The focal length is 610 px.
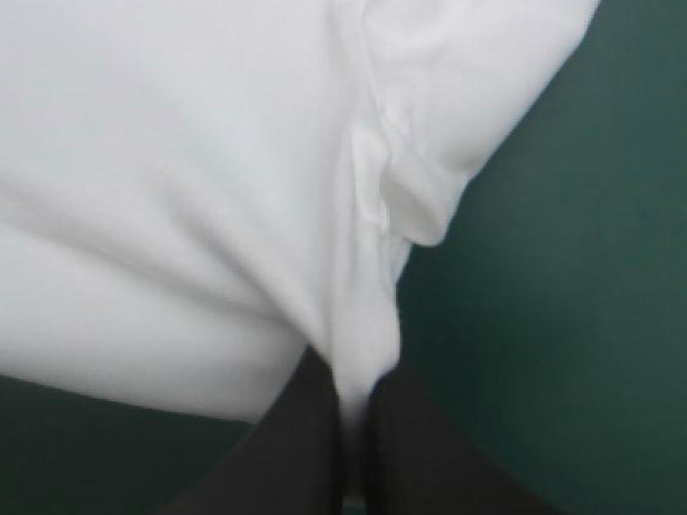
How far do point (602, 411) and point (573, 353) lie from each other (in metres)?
0.020

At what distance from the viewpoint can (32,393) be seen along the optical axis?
0.762ft

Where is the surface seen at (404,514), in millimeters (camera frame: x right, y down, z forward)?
(6, 27, 66)

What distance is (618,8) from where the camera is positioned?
0.645ft

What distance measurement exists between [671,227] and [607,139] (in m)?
0.035

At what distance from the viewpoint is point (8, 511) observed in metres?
0.235

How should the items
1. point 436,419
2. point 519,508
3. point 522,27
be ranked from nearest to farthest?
point 519,508
point 436,419
point 522,27

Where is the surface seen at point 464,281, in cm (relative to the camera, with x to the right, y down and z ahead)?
(4.2, 0.8, 21.1)

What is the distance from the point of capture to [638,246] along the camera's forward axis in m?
0.202

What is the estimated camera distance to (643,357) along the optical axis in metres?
0.204

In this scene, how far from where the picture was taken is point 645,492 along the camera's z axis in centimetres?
20.5

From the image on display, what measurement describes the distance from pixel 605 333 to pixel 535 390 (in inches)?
1.17

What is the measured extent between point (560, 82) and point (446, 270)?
7.3 centimetres

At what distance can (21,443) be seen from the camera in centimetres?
23.4

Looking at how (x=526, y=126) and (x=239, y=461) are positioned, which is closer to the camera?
(x=239, y=461)

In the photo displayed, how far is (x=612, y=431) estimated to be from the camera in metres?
0.205

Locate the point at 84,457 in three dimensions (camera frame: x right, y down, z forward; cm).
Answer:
(-9.4, 7.3, 23.0)

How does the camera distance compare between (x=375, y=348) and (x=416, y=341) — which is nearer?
(x=375, y=348)

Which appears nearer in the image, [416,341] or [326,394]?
[326,394]

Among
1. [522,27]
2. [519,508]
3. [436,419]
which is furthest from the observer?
[522,27]

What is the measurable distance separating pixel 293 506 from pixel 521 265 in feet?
0.514

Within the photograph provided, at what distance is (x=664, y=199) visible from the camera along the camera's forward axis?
0.200 metres

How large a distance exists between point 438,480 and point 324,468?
1.4cm
